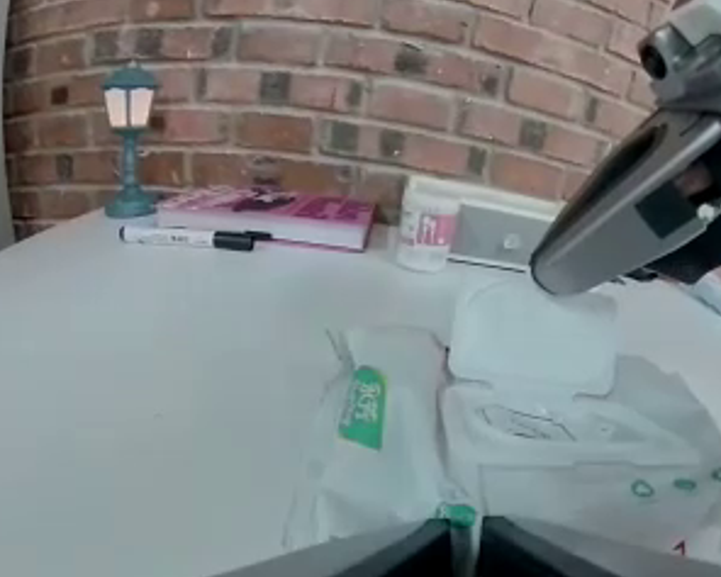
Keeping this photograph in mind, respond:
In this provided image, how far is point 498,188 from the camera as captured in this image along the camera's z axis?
51.3 centimetres

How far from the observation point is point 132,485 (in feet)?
0.422

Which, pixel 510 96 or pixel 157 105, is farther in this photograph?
pixel 157 105

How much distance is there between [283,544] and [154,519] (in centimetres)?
5.0

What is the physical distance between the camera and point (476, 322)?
0.163m

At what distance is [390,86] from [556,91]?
0.231 metres

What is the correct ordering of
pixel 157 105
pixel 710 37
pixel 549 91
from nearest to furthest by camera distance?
pixel 710 37 < pixel 549 91 < pixel 157 105

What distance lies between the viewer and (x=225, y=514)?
12.1cm

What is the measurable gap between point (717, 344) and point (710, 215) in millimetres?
332

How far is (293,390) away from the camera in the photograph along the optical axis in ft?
0.614

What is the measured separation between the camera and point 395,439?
0.122 metres

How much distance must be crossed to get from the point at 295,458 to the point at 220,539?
0.045 metres

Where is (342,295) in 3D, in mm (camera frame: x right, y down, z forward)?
(-15, 6, 298)

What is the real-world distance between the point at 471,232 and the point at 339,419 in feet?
1.052

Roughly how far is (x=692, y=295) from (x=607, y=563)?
61.2 centimetres

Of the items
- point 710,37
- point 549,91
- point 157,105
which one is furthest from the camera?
point 157,105

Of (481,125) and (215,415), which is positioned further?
(481,125)

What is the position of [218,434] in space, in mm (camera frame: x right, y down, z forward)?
(-65, 62, 157)

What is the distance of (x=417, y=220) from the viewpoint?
34.4cm

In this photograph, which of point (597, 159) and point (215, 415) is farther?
point (597, 159)

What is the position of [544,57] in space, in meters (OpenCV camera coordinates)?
(0.233, -0.334, 0.436)

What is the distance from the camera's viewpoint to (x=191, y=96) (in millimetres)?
503

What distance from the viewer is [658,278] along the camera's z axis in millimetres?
499
